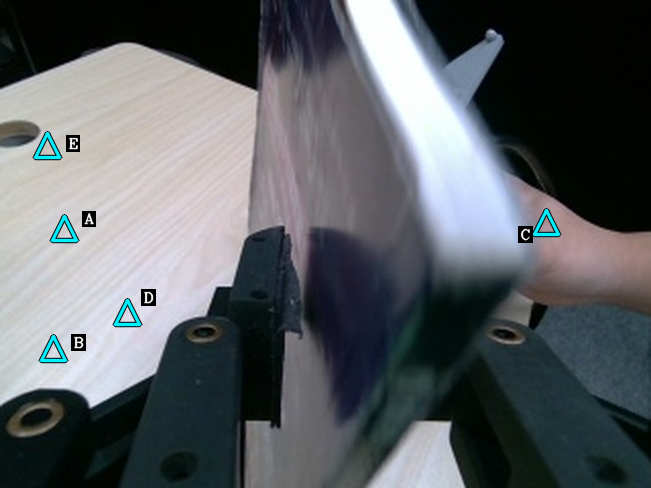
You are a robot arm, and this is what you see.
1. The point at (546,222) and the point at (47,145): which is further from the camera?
The point at (47,145).
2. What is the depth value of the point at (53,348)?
About 285 millimeters.
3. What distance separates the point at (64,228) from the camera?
About 357 millimeters.
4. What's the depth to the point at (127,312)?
About 315 millimeters.
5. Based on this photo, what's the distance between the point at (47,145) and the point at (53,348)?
About 244 millimeters.
